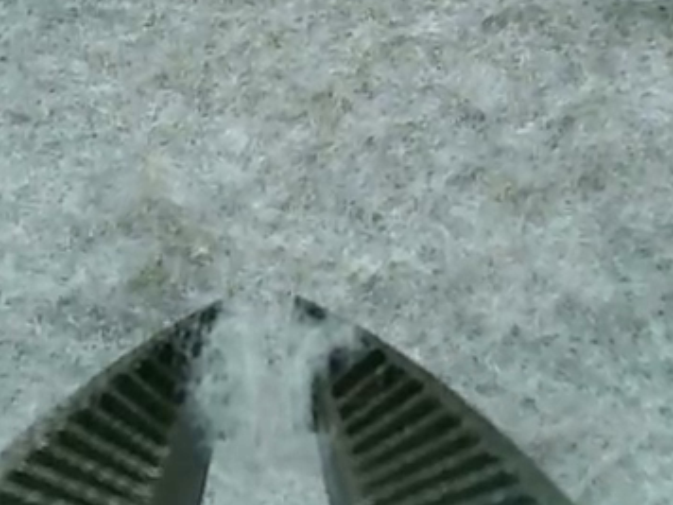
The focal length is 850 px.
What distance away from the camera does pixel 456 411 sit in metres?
0.107

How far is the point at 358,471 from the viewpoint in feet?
0.331

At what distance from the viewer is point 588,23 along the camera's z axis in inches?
7.41

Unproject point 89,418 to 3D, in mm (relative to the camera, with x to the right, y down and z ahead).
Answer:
(-30, 21, 106)

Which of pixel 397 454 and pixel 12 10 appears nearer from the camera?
pixel 397 454

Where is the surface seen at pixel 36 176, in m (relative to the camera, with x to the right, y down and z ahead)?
(-0.064, -0.016, 0.179)

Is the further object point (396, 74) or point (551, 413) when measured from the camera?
point (396, 74)

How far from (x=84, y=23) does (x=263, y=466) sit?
106 mm

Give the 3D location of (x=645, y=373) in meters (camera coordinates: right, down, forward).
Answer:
(0.058, 0.023, 0.167)

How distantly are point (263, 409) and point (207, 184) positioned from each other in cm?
6.4

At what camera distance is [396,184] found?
17.8 cm

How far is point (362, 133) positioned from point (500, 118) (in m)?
0.029

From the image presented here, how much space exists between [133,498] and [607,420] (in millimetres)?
101

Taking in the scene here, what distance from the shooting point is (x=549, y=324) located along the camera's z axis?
0.557ft

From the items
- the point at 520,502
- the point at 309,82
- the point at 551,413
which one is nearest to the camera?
the point at 520,502

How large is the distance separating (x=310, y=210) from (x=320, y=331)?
5.4 centimetres

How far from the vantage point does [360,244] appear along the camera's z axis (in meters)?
0.174

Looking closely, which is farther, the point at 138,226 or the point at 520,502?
the point at 138,226

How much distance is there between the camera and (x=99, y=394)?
4.38 inches

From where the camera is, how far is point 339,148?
0.180 meters

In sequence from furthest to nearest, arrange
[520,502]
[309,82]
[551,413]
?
1. [309,82]
2. [551,413]
3. [520,502]

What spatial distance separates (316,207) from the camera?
177 mm
